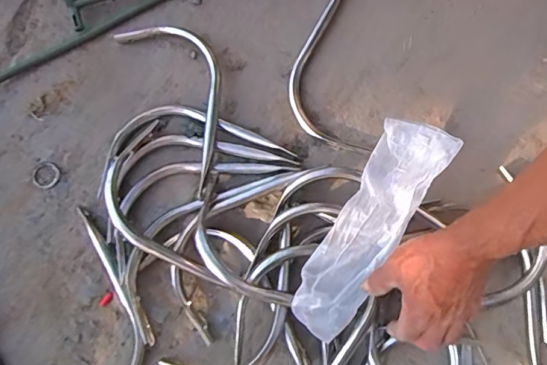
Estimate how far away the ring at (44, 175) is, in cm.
61.8
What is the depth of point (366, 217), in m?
0.514
